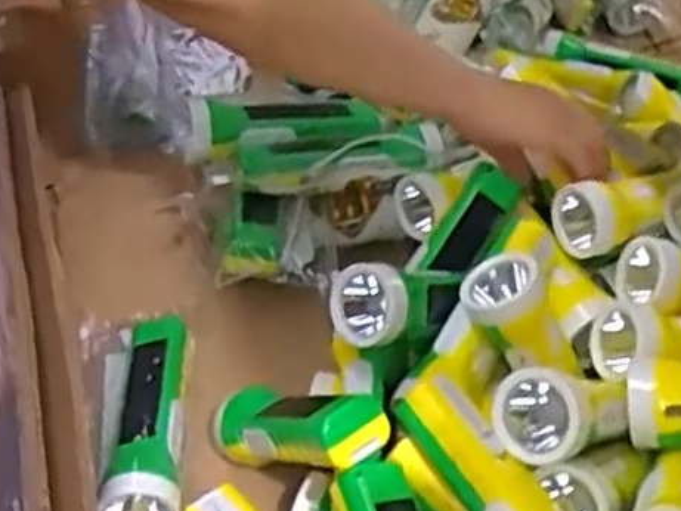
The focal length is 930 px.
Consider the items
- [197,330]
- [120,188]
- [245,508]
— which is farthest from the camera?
[120,188]

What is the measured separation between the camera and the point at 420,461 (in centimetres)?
54.3

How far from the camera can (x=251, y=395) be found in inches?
25.23

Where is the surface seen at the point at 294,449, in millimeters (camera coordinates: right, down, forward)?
(-27, 116, 563)

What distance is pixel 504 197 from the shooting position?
0.703 m

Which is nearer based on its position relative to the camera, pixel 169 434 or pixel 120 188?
pixel 169 434

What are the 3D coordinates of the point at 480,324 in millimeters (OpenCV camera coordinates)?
(90, 43, 593)

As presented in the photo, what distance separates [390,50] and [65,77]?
0.373 meters

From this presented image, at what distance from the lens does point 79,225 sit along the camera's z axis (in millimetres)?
842

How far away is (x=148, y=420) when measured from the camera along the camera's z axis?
64.6 cm

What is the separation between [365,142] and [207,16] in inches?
8.36

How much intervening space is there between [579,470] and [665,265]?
0.553 ft

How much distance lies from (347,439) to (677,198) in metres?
0.294

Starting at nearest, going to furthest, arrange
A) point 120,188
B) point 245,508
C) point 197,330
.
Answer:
point 245,508
point 197,330
point 120,188

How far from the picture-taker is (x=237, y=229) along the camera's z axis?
711 mm

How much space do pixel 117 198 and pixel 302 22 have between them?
343 mm

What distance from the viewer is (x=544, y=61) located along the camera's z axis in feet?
3.037

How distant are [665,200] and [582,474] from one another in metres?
0.216

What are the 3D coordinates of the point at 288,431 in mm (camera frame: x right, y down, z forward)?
(-31, 105, 565)

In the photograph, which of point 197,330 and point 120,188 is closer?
point 197,330

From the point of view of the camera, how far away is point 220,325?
0.746 meters

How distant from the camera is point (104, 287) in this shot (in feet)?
2.669
